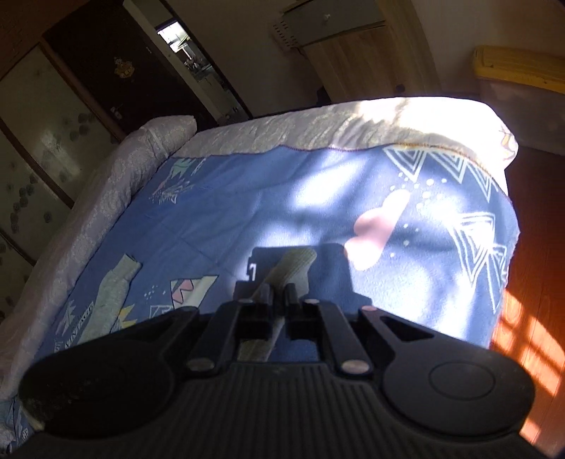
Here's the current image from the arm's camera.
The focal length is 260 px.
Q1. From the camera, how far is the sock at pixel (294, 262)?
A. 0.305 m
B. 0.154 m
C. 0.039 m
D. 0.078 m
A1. B. 0.154 m

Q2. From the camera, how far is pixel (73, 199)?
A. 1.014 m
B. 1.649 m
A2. B. 1.649 m

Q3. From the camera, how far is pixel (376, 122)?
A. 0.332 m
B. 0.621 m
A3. A. 0.332 m

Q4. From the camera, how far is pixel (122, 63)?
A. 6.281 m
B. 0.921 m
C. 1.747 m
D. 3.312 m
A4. C. 1.747 m

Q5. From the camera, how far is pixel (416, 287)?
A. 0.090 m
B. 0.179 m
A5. B. 0.179 m

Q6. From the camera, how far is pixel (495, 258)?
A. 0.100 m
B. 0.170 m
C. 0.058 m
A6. B. 0.170 m

